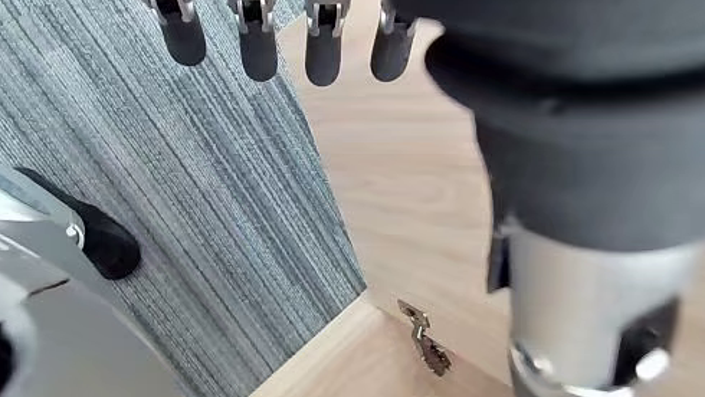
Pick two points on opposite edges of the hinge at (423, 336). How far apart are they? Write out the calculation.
Physical size ≈ 10.6 cm
Edge pixels: (406, 302), (444, 375)
Size in pixels = √((444 - 406)² + (375 - 302)²) = 82 px
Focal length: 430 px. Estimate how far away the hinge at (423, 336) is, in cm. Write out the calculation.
Depth = focal length · physical size / size in pixels = 430 · 10.6 / 82 = 55.6 cm
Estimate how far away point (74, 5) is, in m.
0.54
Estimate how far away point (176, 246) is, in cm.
59.9
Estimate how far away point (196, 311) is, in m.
0.61
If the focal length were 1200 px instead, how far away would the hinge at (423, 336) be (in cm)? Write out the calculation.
Depth = focal length · physical size / size in pixels = 1200 · 10.6 / 82 = 155.1 cm
